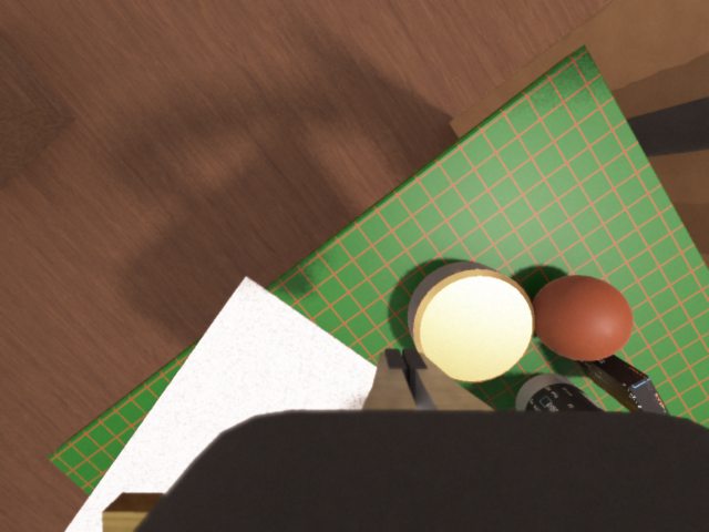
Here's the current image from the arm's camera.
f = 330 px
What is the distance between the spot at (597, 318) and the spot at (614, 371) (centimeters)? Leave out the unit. 5
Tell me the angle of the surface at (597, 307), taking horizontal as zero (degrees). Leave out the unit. 35
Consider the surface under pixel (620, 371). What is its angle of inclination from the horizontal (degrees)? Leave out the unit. 90
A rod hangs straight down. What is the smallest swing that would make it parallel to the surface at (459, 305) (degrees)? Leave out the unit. 90
